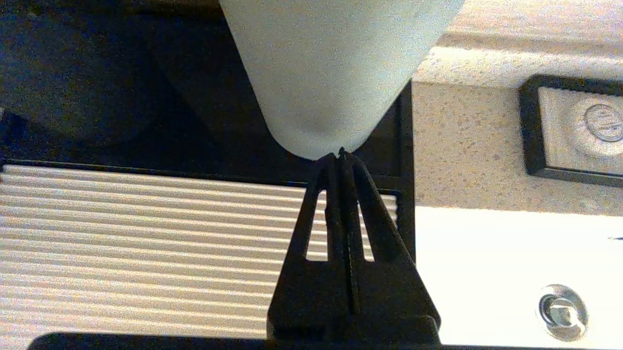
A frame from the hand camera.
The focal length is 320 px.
Question: Depth reading at point x=244, y=210? A rough figure will do.
Answer: 0.16 m

Question: Depth reading at point x=140, y=194? A rough figure will do.
Answer: 0.16 m

Question: Depth reading at point x=281, y=236? A rough figure will do.
Answer: 0.16 m

